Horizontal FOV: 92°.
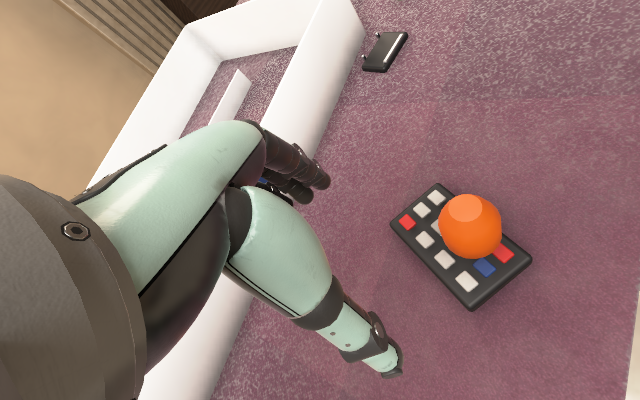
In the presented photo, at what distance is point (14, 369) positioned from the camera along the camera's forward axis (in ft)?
0.110

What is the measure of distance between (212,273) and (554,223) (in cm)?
34.7

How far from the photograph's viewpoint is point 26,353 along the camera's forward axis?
3.5 centimetres

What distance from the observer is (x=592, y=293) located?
0.891ft

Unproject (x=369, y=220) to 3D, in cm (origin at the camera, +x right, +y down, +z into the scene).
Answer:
(6.6, 2.7, 41.8)

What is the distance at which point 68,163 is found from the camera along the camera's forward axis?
2136mm

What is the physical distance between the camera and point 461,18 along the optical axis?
479mm

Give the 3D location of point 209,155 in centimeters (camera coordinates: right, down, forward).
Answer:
(-3.3, -1.3, 9.2)

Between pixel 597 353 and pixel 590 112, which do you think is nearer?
pixel 597 353

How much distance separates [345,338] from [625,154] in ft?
1.149

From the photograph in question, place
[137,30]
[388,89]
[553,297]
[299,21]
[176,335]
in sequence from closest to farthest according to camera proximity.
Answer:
[176,335]
[553,297]
[388,89]
[299,21]
[137,30]

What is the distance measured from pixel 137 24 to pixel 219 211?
269.8cm

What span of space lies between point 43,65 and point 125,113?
51.4cm

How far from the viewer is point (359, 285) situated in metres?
0.387

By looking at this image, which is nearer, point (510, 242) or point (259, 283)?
point (259, 283)

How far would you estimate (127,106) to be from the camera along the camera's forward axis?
235.8cm

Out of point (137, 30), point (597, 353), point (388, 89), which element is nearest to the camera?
point (597, 353)

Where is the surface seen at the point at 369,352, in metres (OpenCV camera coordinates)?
(0.020, 0.062, 0.127)

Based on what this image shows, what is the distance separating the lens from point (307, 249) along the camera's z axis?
98 mm

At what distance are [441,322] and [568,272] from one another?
0.407 feet

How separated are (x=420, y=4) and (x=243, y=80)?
397 millimetres

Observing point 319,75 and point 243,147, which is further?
point 319,75

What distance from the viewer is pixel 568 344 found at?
0.266 m
